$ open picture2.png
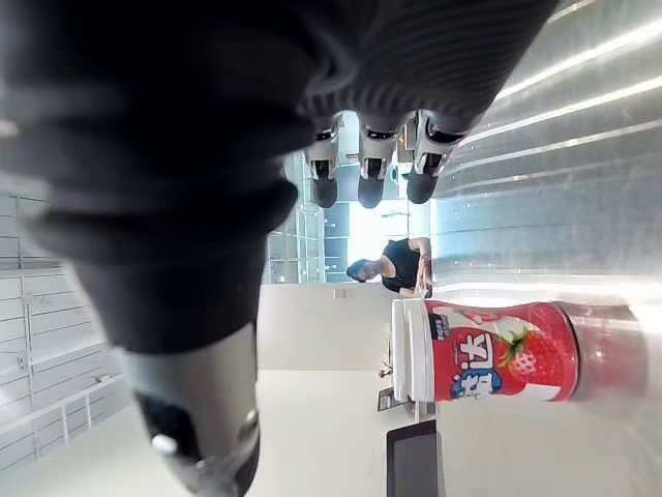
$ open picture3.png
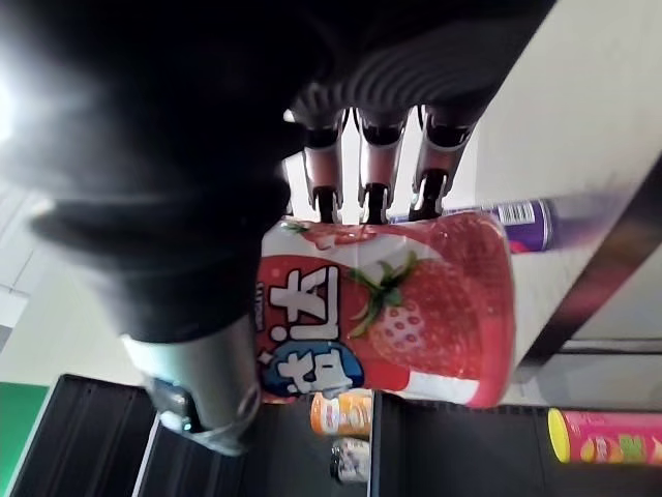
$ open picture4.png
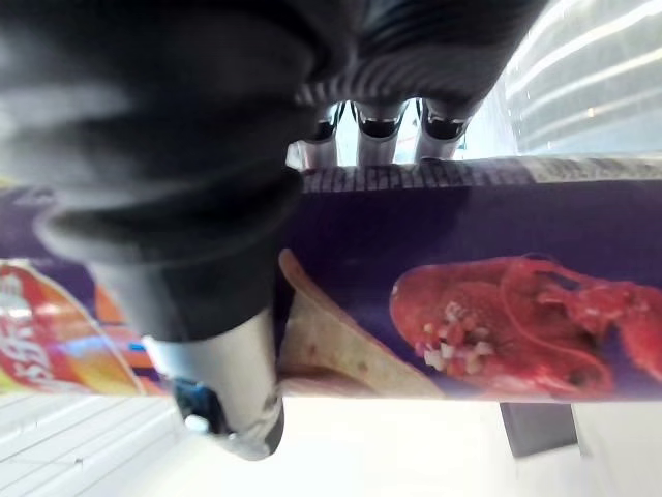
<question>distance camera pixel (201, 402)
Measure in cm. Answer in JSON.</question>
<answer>{"answer_cm": 6.9}</answer>
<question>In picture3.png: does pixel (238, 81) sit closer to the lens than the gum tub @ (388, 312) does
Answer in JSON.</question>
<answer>{"answer": true}</answer>
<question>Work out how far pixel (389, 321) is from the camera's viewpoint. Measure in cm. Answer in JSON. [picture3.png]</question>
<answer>{"answer_cm": 9.7}</answer>
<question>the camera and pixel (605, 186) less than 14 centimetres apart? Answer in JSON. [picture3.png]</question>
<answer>{"answer": false}</answer>
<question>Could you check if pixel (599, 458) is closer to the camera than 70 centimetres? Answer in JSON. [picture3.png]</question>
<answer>{"answer": true}</answer>
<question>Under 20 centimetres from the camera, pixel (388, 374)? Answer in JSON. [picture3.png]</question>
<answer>{"answer": true}</answer>
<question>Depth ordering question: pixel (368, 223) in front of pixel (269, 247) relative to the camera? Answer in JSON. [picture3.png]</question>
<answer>{"answer": false}</answer>
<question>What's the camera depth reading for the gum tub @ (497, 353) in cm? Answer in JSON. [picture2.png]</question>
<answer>{"answer_cm": 18.9}</answer>
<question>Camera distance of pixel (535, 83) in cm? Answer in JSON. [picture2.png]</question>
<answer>{"answer_cm": 21.6}</answer>
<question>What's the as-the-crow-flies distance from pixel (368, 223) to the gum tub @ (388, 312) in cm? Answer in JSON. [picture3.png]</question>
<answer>{"answer_cm": 6.7}</answer>
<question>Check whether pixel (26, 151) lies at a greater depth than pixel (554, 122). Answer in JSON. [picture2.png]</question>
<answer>{"answer": false}</answer>
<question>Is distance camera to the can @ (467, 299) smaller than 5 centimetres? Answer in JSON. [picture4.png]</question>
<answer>{"answer": false}</answer>
